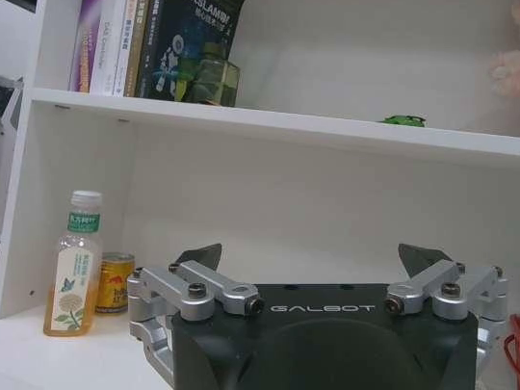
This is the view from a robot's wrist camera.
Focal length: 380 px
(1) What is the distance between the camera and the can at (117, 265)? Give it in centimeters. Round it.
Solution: 62 centimeters
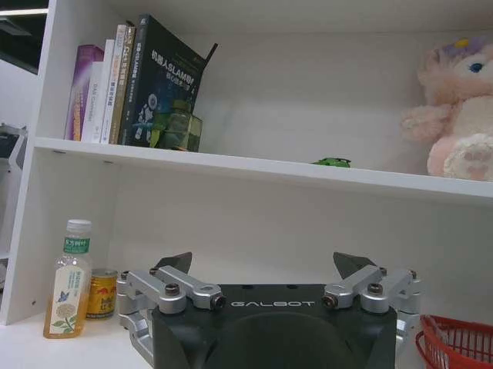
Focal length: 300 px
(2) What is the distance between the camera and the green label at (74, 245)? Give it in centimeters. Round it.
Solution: 54 centimeters
